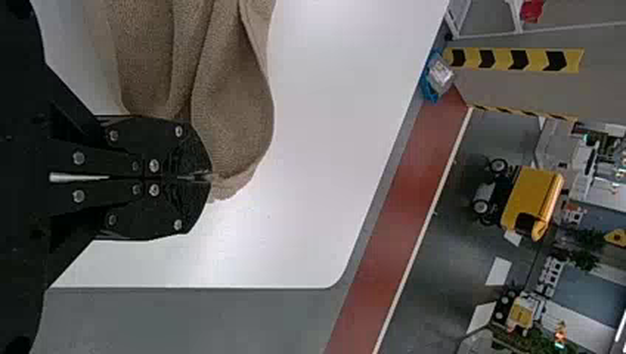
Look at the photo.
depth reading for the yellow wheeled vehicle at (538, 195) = 3.41 m.
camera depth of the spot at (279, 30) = 0.35 m.
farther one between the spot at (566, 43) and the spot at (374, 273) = The spot at (374, 273).
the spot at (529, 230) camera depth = 3.41 m.
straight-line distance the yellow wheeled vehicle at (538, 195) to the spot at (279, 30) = 3.92 m.
